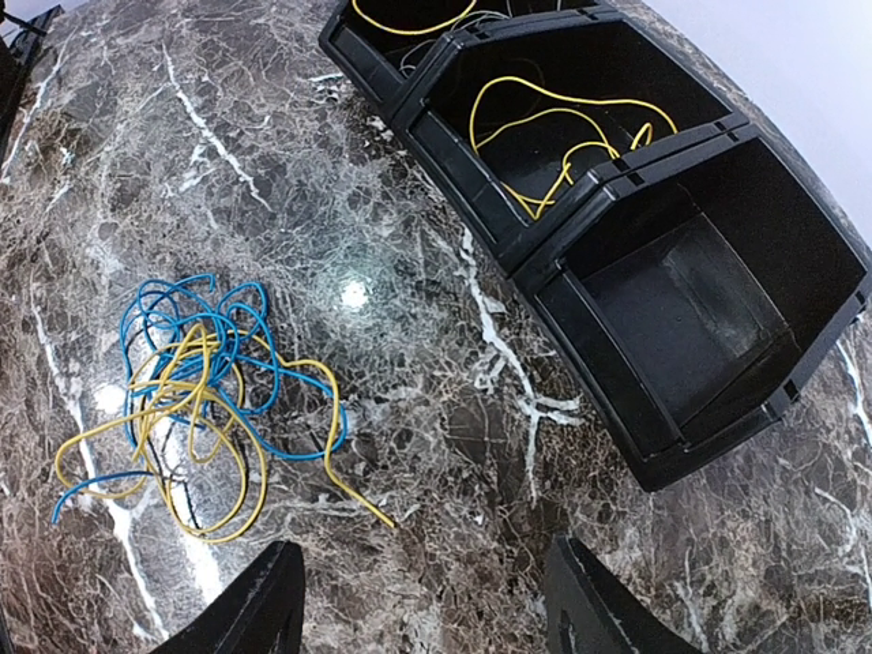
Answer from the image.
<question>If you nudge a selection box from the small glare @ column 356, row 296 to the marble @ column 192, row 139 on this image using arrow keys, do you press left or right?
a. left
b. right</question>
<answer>a.</answer>
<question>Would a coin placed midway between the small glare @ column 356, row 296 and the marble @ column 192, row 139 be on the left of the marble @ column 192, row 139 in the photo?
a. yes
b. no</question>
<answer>b.</answer>
